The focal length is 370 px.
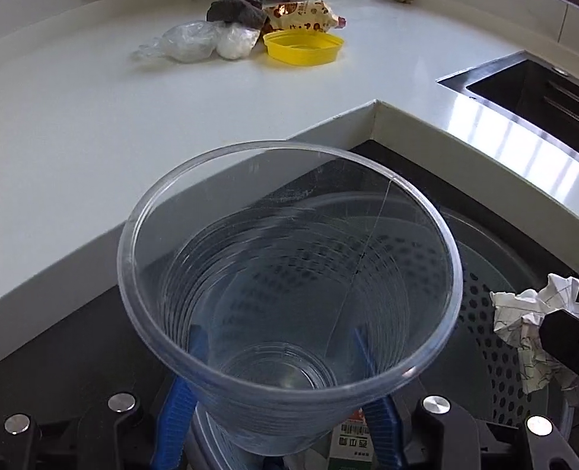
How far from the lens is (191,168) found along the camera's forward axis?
94 millimetres

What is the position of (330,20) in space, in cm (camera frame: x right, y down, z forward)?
(4.4, -22.3, 33.0)

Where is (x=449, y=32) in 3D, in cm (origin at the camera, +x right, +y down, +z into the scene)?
(27.3, -34.4, 50.6)

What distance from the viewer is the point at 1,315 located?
0.129m

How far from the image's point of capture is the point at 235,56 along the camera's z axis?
0.308 metres

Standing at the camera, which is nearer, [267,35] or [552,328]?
[552,328]

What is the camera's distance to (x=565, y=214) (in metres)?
0.192

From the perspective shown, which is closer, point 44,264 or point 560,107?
point 44,264

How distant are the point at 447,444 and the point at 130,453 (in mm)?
67

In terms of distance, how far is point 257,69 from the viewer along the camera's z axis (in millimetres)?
301

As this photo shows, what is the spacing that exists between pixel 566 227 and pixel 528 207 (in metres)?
0.032

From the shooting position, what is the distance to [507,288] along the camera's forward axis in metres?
0.251

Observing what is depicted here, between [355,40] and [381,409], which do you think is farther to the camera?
[355,40]

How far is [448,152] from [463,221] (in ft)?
0.191

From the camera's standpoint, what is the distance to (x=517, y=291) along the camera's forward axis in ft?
0.795

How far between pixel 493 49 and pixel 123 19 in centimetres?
62.8

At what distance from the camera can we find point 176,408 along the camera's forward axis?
3.23 inches
